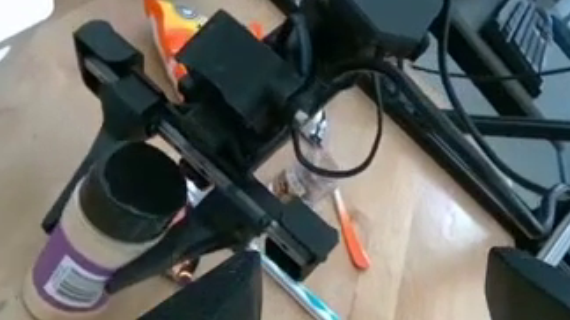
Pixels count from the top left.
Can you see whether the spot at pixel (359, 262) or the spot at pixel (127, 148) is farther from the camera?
The spot at pixel (359, 262).
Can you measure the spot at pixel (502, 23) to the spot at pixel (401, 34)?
0.810m.
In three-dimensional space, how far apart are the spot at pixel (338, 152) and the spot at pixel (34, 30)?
0.346m.
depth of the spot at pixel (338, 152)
0.603m.
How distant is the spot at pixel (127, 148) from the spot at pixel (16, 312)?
0.115m.
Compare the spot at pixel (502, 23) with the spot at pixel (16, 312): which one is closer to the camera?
The spot at pixel (16, 312).
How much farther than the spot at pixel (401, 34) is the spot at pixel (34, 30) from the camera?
0.058m.
